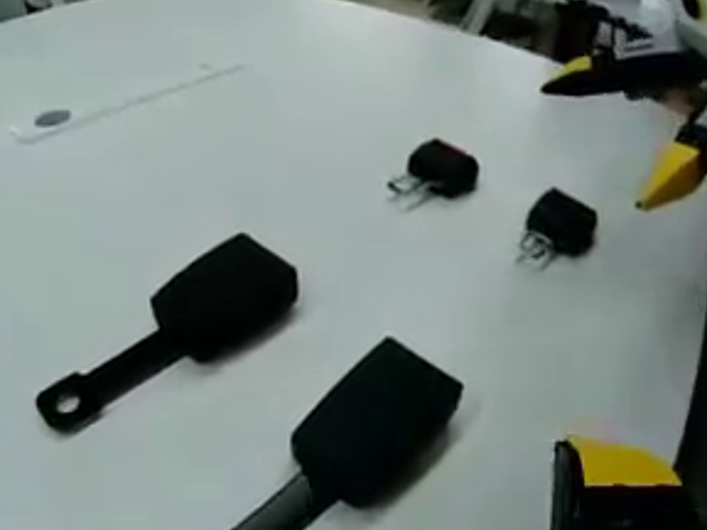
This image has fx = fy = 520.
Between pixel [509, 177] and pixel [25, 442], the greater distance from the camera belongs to pixel [509, 177].
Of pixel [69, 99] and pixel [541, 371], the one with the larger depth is pixel [69, 99].
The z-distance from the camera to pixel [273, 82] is 22.7 in.
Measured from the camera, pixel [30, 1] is 75.7 in away.
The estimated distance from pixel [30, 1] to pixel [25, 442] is 102.1 in.
